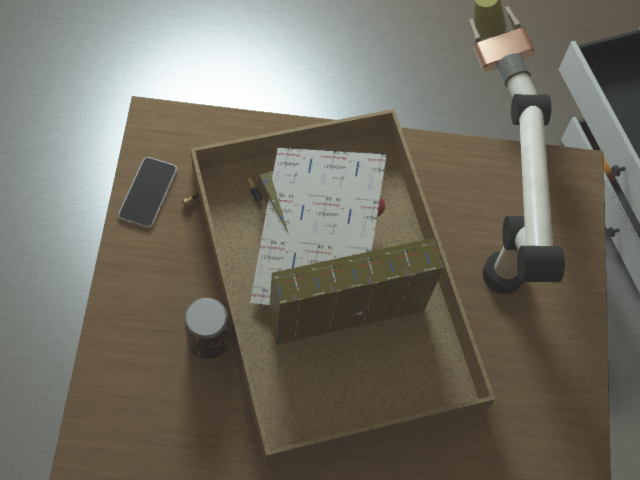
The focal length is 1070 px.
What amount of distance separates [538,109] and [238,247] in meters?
0.62

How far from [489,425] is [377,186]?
46.6 cm

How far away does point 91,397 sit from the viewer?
1855 millimetres

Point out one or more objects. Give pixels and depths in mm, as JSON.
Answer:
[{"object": "phone", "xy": [147, 192], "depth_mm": 2030}]

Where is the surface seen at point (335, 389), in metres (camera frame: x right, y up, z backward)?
(0.027, -0.263, -1.885)

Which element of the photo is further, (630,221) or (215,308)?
(630,221)

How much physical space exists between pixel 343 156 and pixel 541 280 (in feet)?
1.47

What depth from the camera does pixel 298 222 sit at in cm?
194.8

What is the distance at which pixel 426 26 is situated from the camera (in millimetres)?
3186

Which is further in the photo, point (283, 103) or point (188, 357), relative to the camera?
point (283, 103)

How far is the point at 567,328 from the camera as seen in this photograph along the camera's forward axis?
196.6 cm

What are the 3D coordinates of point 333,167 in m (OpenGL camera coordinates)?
(0.025, 0.132, -1.958)

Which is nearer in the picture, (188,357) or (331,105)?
(188,357)

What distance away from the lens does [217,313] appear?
182.0 centimetres

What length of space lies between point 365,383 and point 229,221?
40.3 centimetres

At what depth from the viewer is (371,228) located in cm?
190.5

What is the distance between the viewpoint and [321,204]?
1945mm

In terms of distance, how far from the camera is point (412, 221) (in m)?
2.04
